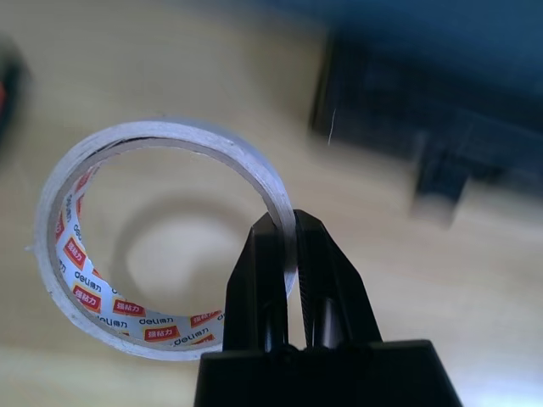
Q: Say the depth of the whitish tape roll at (76, 279). In mm, please. Format: JSON
A: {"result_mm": 131}
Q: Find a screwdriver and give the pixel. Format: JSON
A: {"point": null}
